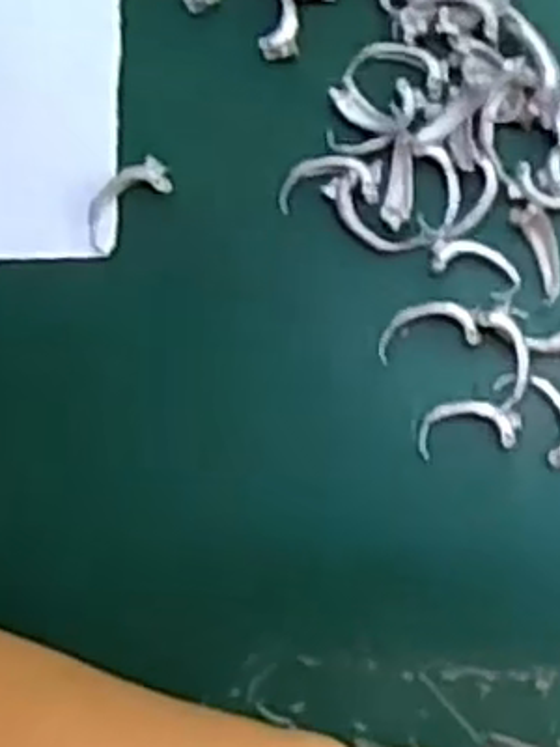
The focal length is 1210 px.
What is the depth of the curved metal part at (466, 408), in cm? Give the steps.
Opposite edges: (417, 433), (521, 420)
Physical size ~ 2.2 cm
Size in pixels = sqrt((521 - 417)**2 + (433 - 420)**2) = 105 px
Depth = focal length * physical size / size in pixels = 1210 * 2.2 / 105 = 25.4 cm
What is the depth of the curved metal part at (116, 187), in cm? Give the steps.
Opposite edges: (89, 244), (167, 167)
Physical size ~ 2.4 cm
Size in pixels = sqrt((167 - 89)**2 + (244 - 167)**2) = 110 px
Depth = focal length * physical size / size in pixels = 1210 * 2.4 / 110 = 26.4 cm
